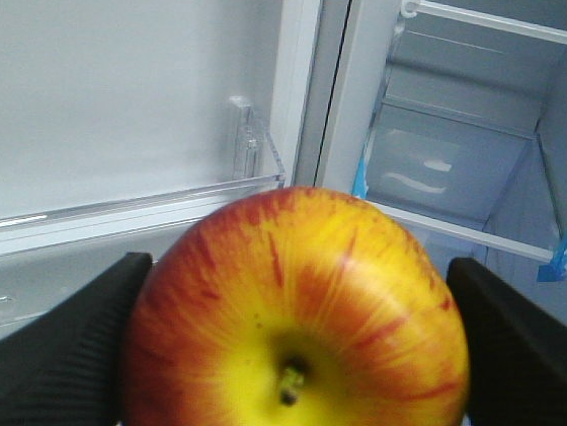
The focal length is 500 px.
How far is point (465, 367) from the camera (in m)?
0.10
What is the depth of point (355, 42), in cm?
33.7
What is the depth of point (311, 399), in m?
0.09
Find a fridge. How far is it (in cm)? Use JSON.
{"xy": [154, 95], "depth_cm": 33.4}
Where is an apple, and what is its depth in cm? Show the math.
Pixel: (296, 309)
Edge pixels: (134, 306), (456, 306)
Size in the image = 456 - 134 = 322 px
Real size ≈ 6.2 cm
Depth = focal length · real size / size in the image = 500 · 6.2 / 322 = 9.6 cm
